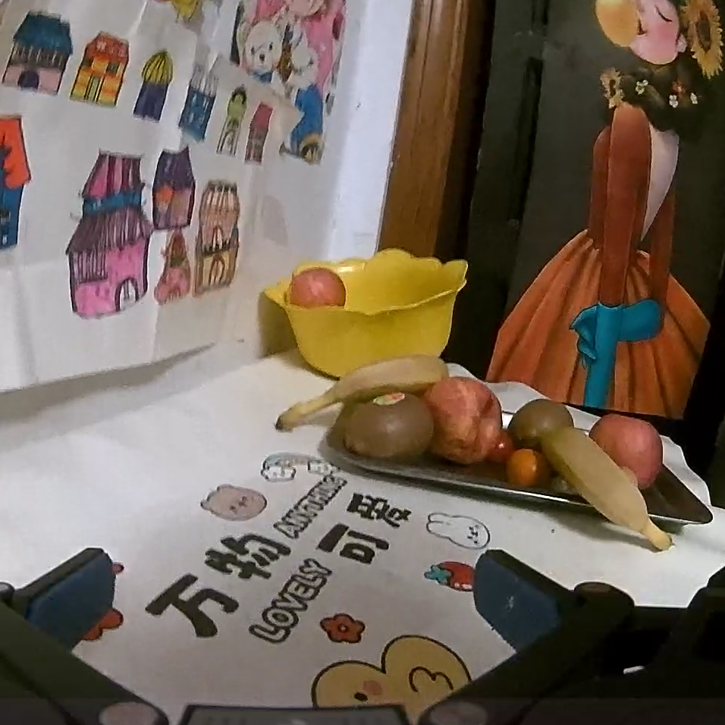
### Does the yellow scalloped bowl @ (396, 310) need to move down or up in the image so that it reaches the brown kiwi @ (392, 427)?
Down.

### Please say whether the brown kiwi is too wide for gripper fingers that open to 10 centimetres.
No.

